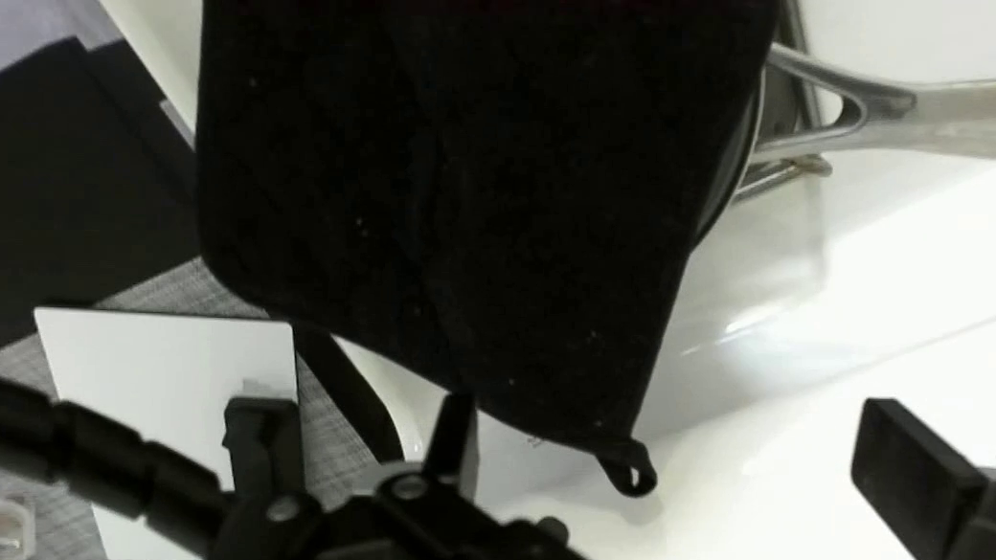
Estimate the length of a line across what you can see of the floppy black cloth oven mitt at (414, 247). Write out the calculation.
Real span ≈ 17.4 cm
Edge pixels: (202, 247), (691, 247)
Span in the image = 691 - 202 = 489 px
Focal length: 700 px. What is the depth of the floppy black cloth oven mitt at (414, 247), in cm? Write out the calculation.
Depth = focal length × real span / span in the image = 700 × 17.4 / 489 = 24.9 cm
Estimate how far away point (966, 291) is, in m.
0.452
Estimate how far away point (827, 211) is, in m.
0.418
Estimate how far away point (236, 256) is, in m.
0.257
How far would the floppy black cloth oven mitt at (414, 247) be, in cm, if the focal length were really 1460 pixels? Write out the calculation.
Depth = focal length × real span / span in the image = 1460 × 17.4 / 489 = 52.0 cm
